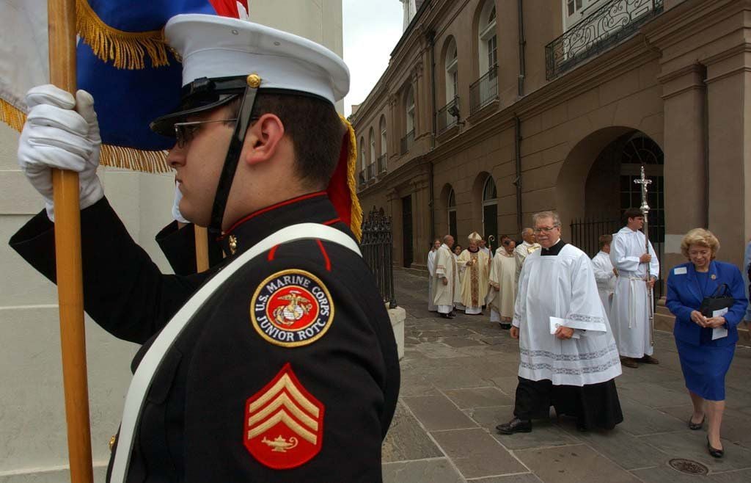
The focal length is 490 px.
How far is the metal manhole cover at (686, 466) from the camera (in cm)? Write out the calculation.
Opposite edges: (668, 461), (708, 471)
True size ≈ 30.5 cm
Apparent size = √((708 − 668)² + (471 − 461)²) = 41 px
Depth = focal length × true size ÷ apparent size = 490 × 30.5 ÷ 41 = 364.5 cm
